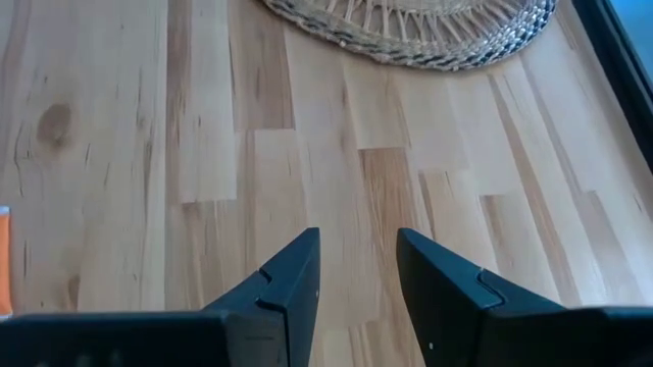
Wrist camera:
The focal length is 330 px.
Q1. Tell me whether the jaws would still fall short of the orange sachet once pushed 30 millimeters along their axis. Format: JSON
A1. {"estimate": true}

Q2. to point at the orange sachet how must the gripper move in left right and up down
Use mm. A rough figure will do. Format: JSON Use signs: + is right and up.
A2. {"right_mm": -184, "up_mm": -55}

